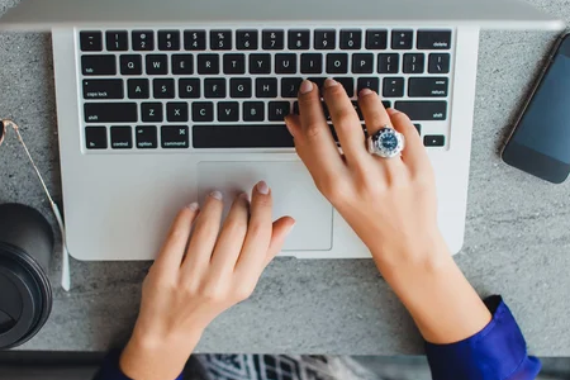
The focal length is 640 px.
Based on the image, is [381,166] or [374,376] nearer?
[381,166]

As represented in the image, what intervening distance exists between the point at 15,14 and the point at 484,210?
541mm

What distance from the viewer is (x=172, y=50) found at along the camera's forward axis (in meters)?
0.64

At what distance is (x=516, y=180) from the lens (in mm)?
744

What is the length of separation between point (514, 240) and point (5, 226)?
1.87ft

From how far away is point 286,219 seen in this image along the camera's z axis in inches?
26.1

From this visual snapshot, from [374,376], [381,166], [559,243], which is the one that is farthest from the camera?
[374,376]

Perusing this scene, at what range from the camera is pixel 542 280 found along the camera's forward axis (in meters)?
0.78

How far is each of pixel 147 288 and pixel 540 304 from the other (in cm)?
47

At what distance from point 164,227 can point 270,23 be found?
0.86 feet

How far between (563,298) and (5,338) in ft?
2.06

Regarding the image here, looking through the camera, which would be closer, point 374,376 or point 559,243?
point 559,243

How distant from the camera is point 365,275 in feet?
2.51

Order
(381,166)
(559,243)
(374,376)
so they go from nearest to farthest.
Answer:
1. (381,166)
2. (559,243)
3. (374,376)

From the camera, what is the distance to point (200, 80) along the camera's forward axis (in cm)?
65

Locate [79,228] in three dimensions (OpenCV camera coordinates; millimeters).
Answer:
(-228, 43, 696)

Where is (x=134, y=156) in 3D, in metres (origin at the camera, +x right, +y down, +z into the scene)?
(-0.16, -0.04, 0.67)

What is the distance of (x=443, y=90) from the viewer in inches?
26.4

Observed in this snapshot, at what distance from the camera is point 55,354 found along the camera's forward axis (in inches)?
34.5

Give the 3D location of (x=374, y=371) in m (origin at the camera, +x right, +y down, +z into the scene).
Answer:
(0.13, 0.26, 0.94)

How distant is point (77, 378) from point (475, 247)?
1.80 feet

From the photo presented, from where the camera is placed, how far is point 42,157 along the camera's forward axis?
2.30 feet

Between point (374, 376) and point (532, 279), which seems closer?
point (532, 279)
